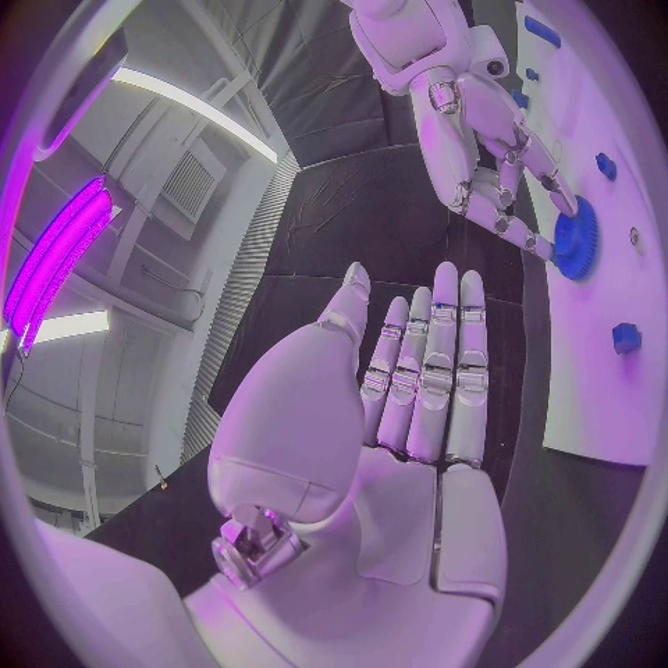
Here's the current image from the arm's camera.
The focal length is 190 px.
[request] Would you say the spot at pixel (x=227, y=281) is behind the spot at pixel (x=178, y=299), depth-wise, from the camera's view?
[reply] No
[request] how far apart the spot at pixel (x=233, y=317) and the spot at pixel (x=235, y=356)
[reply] Looks like 0.36m.
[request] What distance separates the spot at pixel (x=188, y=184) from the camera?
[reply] Somewhere near 1.41m.
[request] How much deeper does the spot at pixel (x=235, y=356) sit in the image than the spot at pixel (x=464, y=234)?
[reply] Roughly 0.36m farther from the camera.
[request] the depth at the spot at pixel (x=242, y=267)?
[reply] Somewhere near 1.36m.
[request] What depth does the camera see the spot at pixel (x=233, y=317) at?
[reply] The depth is 1.26m.
